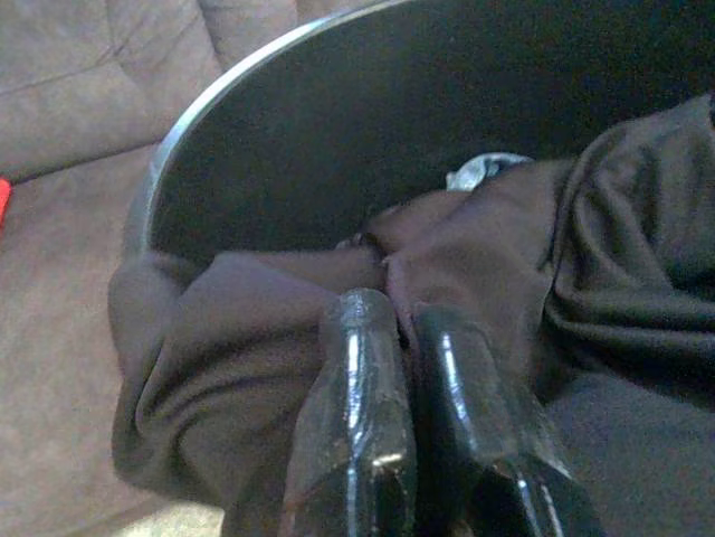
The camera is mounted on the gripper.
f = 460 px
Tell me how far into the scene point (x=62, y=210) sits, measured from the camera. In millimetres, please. 638 millimetres.
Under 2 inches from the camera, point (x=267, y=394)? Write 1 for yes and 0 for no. 0
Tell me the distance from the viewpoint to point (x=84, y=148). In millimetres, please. 719 millimetres.
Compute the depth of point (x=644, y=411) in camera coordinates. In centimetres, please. 9.5 centimetres.
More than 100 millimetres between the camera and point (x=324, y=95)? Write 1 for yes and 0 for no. 1
